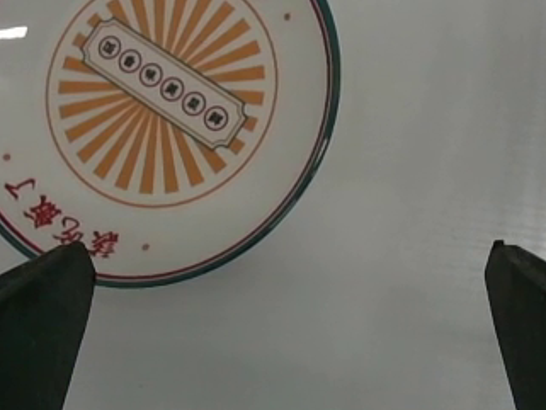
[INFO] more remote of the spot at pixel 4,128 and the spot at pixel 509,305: The spot at pixel 4,128.
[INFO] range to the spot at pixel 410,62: 32.0 centimeters.
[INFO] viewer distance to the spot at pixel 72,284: 14.4 centimeters.
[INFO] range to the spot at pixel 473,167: 30.9 centimeters.
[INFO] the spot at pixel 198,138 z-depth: 33.5 centimeters.
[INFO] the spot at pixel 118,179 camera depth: 34.2 centimeters.
